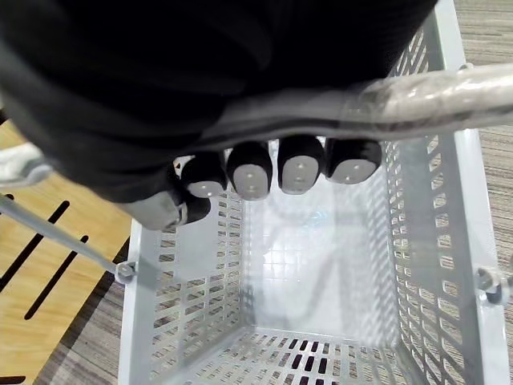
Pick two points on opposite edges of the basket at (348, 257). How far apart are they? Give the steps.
True size ≈ 24.4 cm
Endpoints: (129, 257), (495, 257)
Apparent size = 495 − 129 = 366 px
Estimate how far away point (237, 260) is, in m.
0.372
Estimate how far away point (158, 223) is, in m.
0.099
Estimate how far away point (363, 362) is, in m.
0.274
